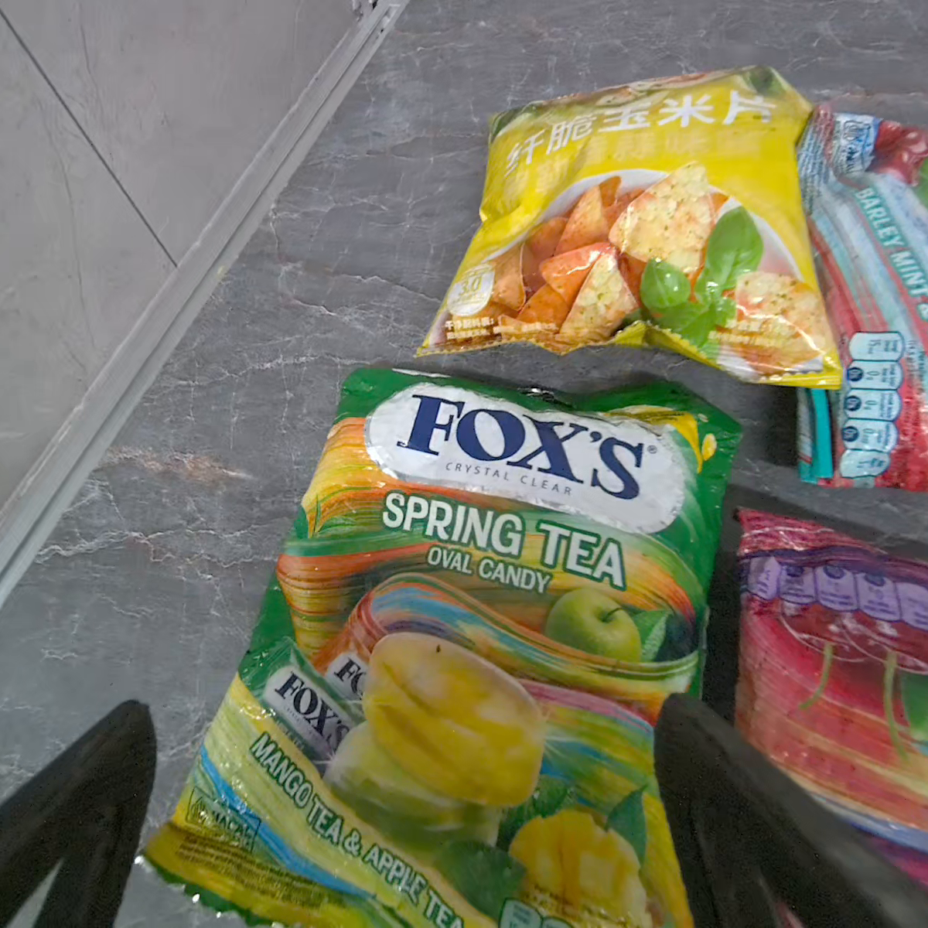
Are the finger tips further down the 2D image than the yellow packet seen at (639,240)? yes
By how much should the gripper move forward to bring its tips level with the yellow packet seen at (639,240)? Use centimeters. 11.4 centimetres
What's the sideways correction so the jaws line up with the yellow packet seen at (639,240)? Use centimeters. right: 7.5 centimetres
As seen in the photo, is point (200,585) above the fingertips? yes
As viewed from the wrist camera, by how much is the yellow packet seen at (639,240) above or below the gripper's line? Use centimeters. up: 6.7 centimetres
